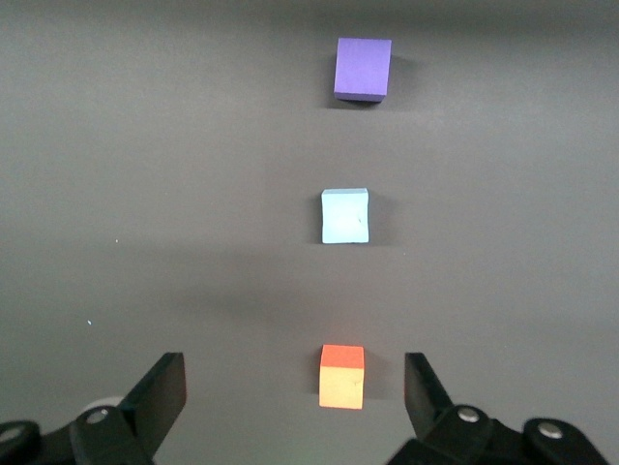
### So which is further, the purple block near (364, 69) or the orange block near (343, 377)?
The orange block is the more distant one.

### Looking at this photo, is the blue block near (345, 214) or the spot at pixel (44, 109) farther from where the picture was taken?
The spot at pixel (44, 109).

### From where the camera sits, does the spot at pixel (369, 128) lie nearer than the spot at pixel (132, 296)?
Yes

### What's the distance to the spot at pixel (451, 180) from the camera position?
49.6 cm or so.

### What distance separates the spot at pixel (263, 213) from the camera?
Around 53.3 cm.

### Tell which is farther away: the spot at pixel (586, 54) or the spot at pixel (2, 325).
It's the spot at pixel (2, 325).

